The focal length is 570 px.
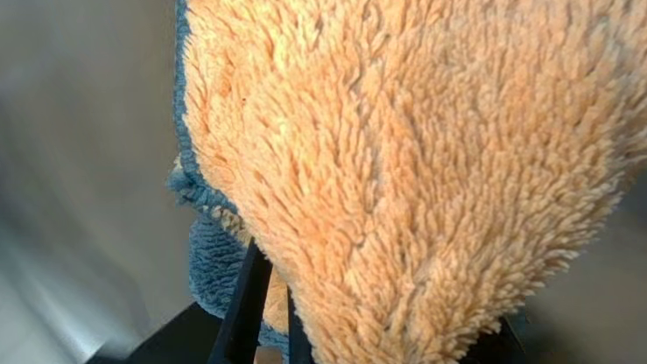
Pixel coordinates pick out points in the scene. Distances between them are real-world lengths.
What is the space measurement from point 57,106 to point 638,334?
65.8 cm

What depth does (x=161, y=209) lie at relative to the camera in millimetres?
674

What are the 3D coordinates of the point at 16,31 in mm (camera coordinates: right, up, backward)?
(-347, 169, -627)

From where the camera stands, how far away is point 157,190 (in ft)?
2.098

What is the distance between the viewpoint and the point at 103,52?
509 millimetres

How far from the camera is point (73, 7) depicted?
49.7 centimetres

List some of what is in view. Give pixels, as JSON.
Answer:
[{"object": "orange cloth", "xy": [440, 122]}]

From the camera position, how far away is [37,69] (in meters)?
0.653

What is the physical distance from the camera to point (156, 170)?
0.596 meters

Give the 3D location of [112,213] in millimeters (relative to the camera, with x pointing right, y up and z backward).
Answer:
(-311, -46, -808)

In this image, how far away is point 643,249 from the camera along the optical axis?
273 millimetres

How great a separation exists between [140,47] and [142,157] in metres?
0.170

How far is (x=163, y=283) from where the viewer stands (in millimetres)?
850
